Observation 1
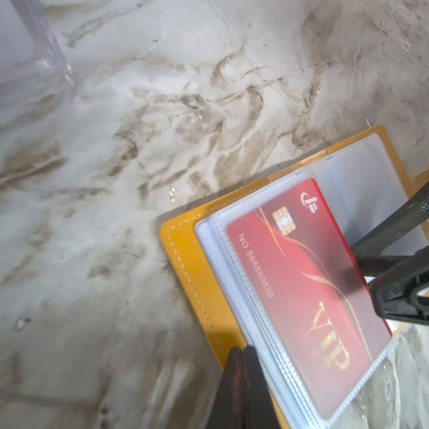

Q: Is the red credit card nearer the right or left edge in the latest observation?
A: right
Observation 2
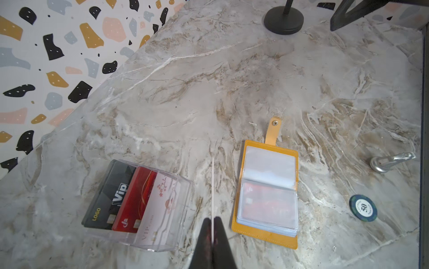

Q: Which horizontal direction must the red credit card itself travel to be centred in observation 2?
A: right
